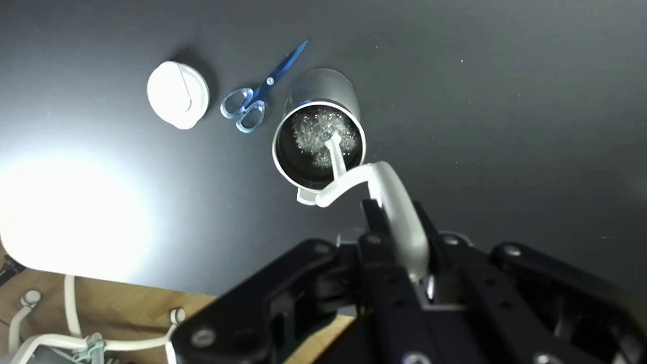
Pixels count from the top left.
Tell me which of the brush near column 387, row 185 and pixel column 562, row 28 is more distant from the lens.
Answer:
Pixel column 562, row 28
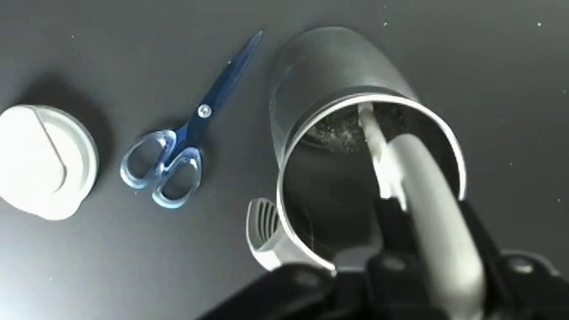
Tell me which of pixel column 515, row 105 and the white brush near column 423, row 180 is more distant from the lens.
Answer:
Pixel column 515, row 105
